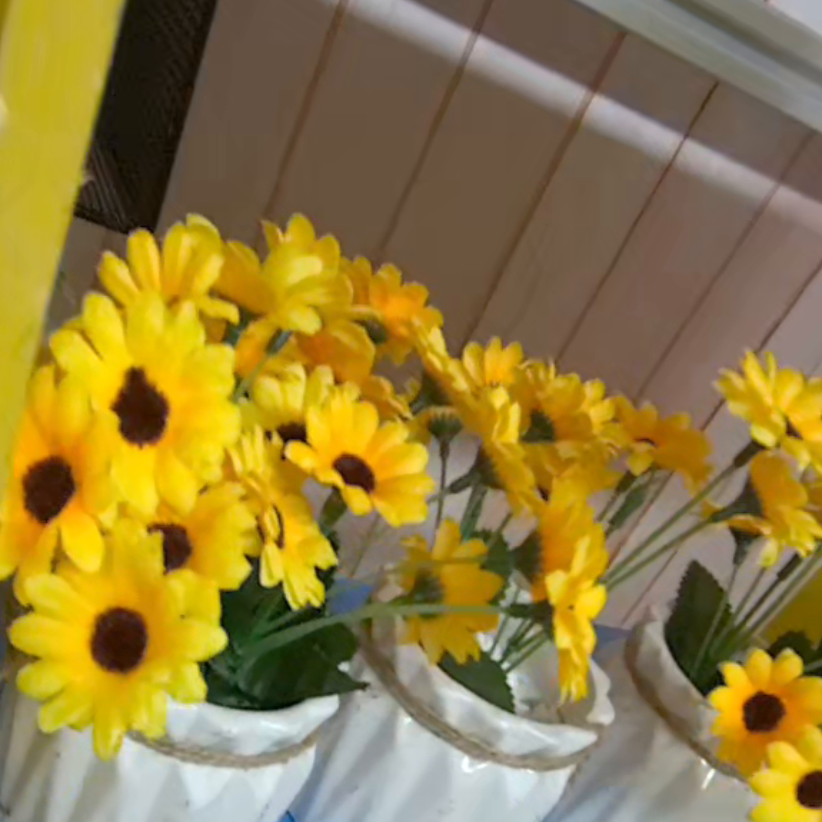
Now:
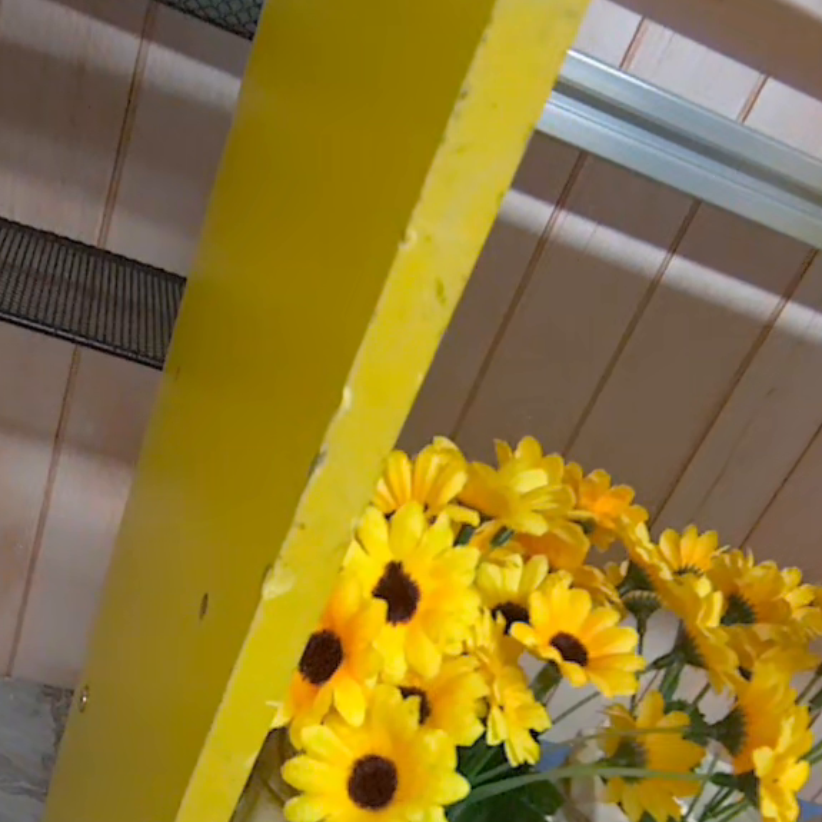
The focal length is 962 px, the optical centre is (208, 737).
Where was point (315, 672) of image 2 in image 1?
[40, 509]
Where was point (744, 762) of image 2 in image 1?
[540, 590]
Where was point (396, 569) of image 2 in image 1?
[138, 377]
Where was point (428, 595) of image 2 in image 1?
[177, 409]
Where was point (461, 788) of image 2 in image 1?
[221, 640]
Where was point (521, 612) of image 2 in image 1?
[299, 431]
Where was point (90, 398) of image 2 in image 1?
out of view
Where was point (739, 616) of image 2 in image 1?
[541, 433]
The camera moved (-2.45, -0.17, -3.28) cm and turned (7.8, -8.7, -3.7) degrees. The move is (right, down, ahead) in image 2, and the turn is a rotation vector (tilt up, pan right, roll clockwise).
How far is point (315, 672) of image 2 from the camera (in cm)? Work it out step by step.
In image 1: (40, 509)
Lens distortion: small, but non-square pixels can throw off triangulation
Depth ≈ 20.9 cm
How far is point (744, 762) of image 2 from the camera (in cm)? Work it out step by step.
In image 1: (540, 590)
Lens distortion: small, but non-square pixels can throw off triangulation
Depth ≈ 24.7 cm
